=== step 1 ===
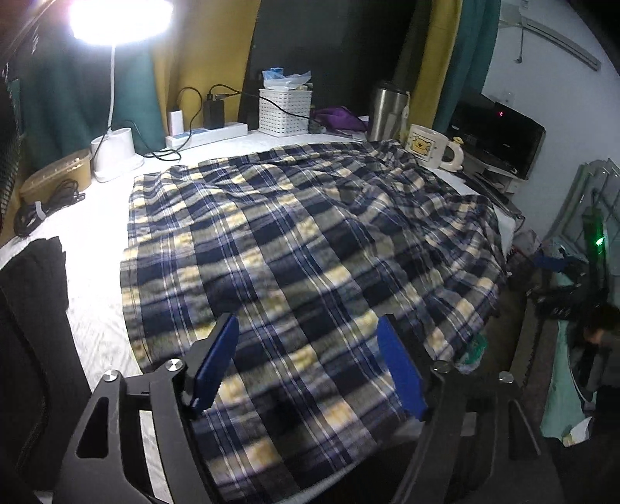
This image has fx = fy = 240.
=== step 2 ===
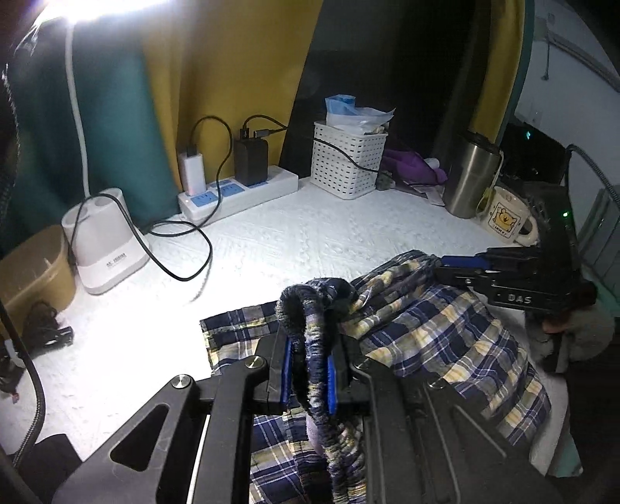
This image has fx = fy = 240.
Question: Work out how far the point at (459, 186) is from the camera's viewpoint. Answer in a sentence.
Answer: The camera sees the point at (459, 186) at a depth of 0.366 m.

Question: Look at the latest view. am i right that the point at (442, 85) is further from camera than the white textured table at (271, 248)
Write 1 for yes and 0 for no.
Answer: 1

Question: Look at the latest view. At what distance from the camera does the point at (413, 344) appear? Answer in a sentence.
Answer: The point at (413, 344) lies at roughly 0.172 m from the camera.

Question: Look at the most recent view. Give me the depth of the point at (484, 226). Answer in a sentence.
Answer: The point at (484, 226) sits 0.386 m from the camera.

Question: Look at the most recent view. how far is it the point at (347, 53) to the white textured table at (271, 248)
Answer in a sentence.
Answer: The segment joining the point at (347, 53) and the white textured table at (271, 248) has a length of 0.411 m.

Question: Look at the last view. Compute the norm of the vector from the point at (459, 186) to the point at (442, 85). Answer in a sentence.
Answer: Measured in 3D, the distance from the point at (459, 186) to the point at (442, 85) is 0.457 m.

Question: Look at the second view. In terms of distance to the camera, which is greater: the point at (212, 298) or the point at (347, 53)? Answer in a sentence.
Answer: Comparing the point at (212, 298) with the point at (347, 53), the object at greater depth is the point at (347, 53).

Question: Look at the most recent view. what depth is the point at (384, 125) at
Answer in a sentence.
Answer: The point at (384, 125) is at a depth of 0.340 m.

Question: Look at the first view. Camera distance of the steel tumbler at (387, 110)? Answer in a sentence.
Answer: The z-distance from the camera to the steel tumbler at (387, 110) is 0.446 m.

